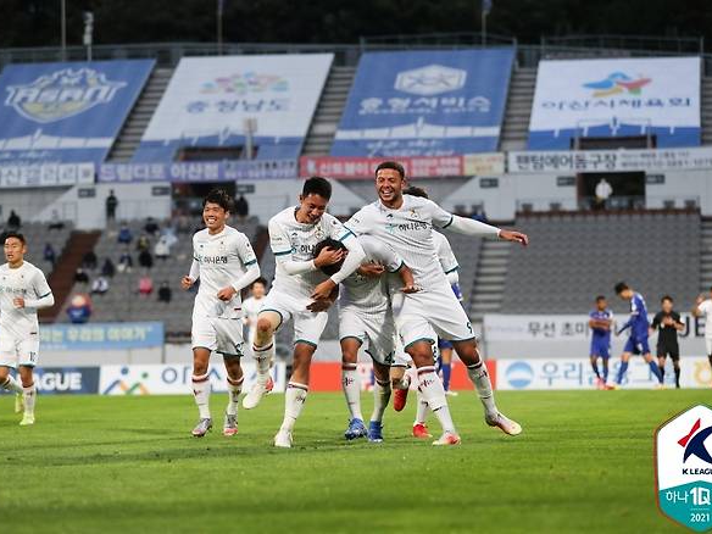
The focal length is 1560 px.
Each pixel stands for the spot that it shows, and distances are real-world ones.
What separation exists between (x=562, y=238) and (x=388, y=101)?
14.2m

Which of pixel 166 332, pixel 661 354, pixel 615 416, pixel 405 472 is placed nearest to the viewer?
pixel 405 472

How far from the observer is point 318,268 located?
51.9ft

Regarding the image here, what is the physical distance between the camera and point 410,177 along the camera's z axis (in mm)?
66641

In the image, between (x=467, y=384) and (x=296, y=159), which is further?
(x=296, y=159)

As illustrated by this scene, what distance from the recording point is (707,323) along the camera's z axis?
38962mm

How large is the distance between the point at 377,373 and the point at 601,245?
45762 mm

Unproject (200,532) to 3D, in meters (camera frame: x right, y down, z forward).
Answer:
(-0.90, 1.53, 8.99)

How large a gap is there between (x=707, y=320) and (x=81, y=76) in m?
48.0

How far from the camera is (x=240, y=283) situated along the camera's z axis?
18.2 metres

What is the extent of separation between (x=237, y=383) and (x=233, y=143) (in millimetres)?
54312

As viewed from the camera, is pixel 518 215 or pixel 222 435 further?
pixel 518 215

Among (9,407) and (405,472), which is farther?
(9,407)

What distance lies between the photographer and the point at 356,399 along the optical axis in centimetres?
1719

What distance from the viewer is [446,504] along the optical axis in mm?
10113

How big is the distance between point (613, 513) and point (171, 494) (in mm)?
3197

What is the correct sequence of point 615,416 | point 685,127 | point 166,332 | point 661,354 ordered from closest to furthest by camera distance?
point 615,416
point 661,354
point 166,332
point 685,127

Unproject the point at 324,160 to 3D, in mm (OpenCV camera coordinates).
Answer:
(-1350, -4632, 67618)

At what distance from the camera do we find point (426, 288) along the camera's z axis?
1568 cm

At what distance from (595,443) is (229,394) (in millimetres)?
5024

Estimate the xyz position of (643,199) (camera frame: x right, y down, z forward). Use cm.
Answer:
(1185, -279, 6433)

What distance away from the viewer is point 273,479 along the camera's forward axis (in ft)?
38.6

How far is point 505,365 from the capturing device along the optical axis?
138 ft
